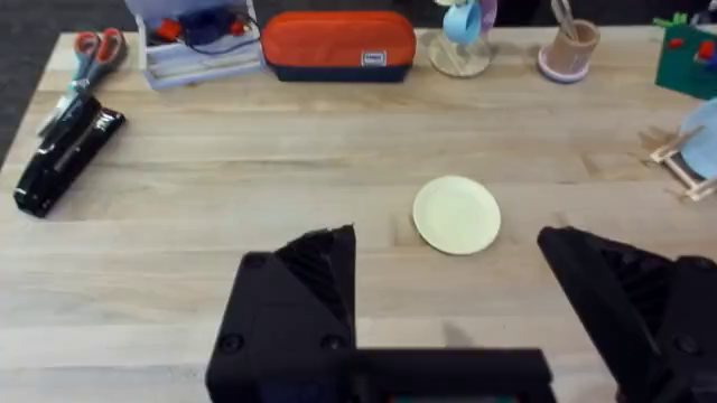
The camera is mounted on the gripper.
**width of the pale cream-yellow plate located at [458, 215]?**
118 mm

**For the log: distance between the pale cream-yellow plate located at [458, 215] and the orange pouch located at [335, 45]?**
308 mm

